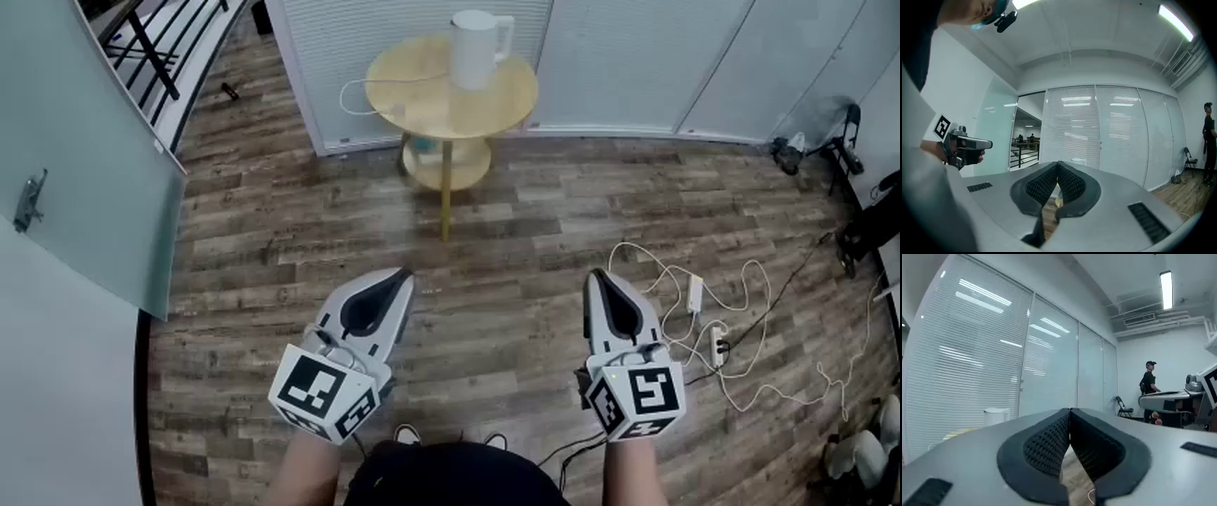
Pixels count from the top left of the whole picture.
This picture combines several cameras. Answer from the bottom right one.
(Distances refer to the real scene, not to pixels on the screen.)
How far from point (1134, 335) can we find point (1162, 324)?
1.126 metres

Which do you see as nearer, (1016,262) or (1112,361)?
(1016,262)

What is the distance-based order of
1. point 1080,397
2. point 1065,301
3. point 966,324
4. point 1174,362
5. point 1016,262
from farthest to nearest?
point 1174,362
point 1080,397
point 1065,301
point 1016,262
point 966,324

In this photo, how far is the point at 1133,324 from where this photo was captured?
10.683 feet

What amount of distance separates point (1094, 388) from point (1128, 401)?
186.0 cm

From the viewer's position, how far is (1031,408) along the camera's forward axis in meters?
1.637

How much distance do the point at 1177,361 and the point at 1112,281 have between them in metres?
3.171

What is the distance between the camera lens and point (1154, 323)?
289.6 cm

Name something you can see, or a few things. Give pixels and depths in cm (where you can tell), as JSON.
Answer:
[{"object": "kettle", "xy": [997, 415], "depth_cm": 91.1}, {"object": "person", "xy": [1148, 377]}]

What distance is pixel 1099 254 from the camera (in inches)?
59.17

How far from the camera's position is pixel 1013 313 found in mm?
1368

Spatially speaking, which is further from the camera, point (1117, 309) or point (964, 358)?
point (1117, 309)

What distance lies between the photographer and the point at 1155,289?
2101 mm

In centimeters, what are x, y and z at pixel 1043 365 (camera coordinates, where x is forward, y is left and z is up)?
(175.7, 22.9, 20.0)

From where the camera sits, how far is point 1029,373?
158.9 cm

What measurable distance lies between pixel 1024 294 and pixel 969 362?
1151 mm

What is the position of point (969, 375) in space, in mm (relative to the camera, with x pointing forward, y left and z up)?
(1101, 872, 4)

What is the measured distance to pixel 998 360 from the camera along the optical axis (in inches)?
51.36
